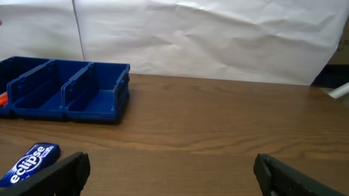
- What forward advance puts the fingertips level with the tray at <71, 88> in meters? Return JSON.
- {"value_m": 0.25}
